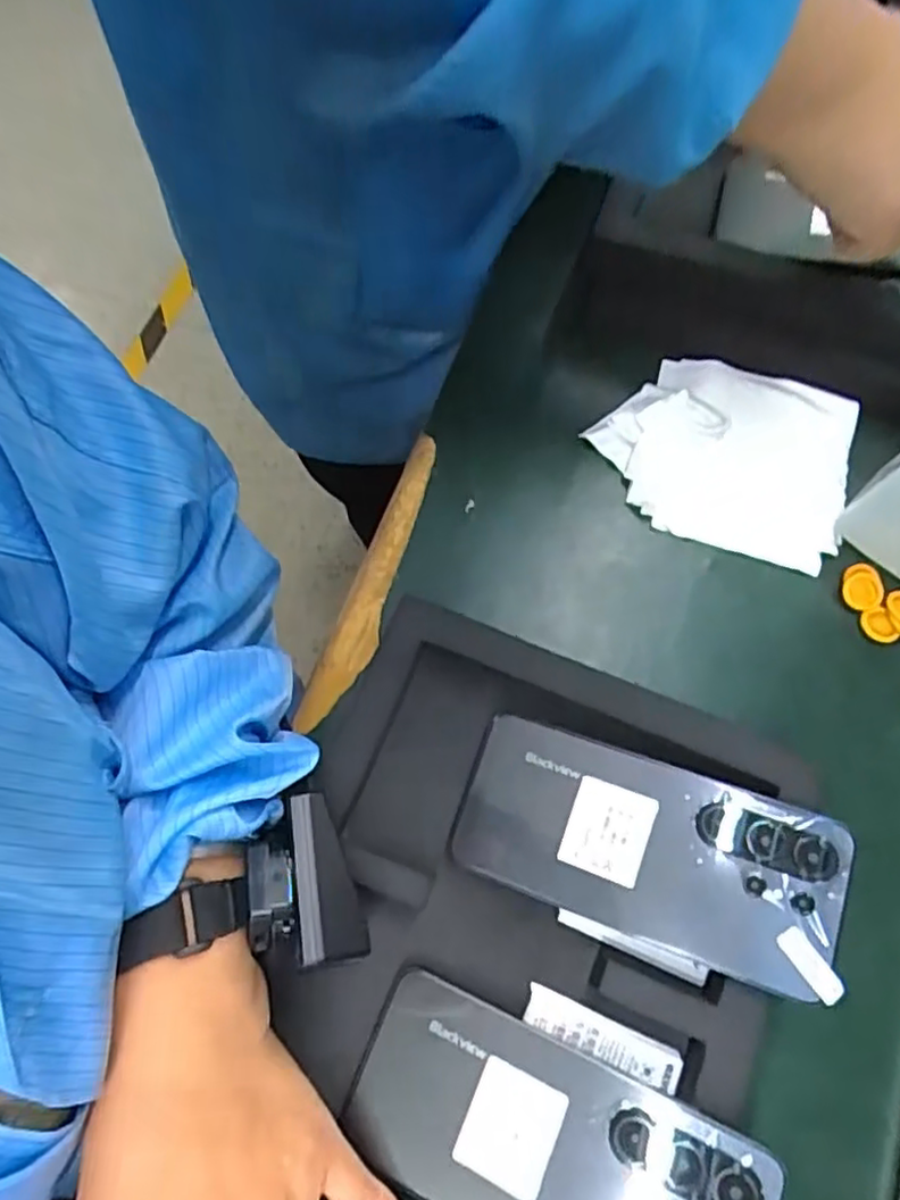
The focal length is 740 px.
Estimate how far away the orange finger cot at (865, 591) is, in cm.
40.2
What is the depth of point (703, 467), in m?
0.403
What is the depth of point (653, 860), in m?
0.333
